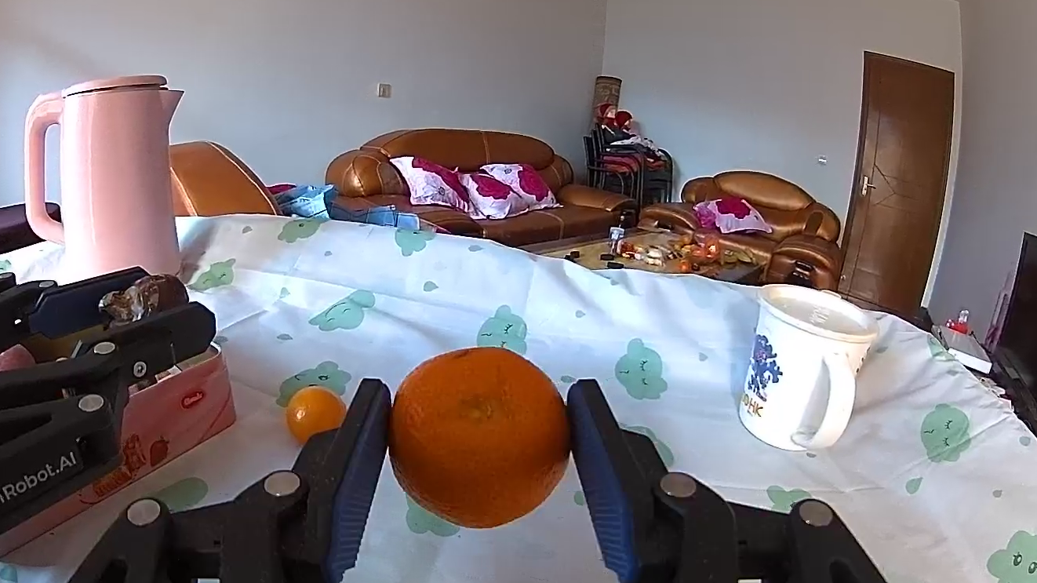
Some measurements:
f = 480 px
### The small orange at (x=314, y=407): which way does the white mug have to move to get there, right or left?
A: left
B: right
A

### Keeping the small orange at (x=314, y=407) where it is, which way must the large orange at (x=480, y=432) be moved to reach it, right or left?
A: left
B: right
A

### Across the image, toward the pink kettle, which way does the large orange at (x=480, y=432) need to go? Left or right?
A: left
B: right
A

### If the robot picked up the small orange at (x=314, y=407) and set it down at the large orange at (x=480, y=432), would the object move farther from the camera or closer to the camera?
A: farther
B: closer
B

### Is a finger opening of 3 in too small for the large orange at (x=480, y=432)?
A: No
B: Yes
A

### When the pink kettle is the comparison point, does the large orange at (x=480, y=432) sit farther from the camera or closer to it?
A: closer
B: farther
A

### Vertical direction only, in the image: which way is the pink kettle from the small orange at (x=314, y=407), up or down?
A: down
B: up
B

